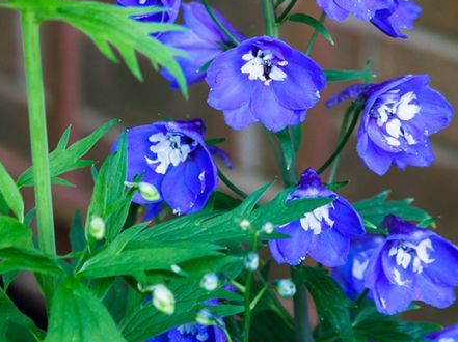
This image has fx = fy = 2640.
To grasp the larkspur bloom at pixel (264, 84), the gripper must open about 0.049 meters.
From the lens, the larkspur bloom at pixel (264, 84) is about 1.116 meters away.
